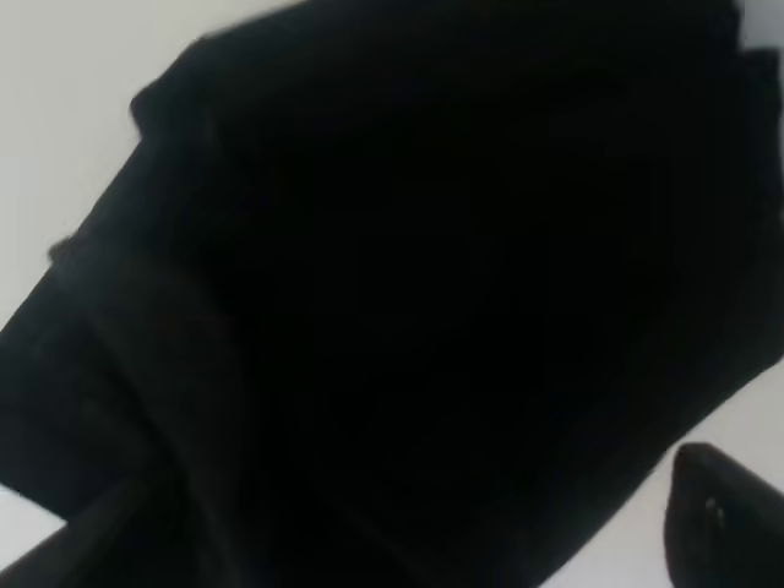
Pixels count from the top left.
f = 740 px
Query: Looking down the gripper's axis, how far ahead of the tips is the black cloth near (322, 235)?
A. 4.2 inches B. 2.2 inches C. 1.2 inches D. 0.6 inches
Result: A
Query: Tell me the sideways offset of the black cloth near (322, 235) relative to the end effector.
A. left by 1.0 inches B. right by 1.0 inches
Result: A
